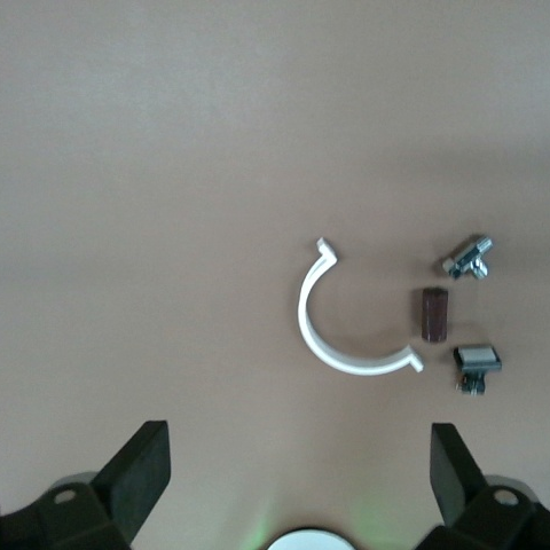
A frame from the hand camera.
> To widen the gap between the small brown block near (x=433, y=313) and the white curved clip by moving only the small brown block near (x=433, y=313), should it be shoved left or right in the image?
Right
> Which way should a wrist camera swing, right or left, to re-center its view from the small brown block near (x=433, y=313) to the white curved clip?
Left
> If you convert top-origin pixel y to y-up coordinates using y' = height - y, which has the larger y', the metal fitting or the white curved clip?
The metal fitting
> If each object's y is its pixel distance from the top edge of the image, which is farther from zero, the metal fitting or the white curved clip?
The white curved clip
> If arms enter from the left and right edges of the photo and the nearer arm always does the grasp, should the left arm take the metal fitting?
No
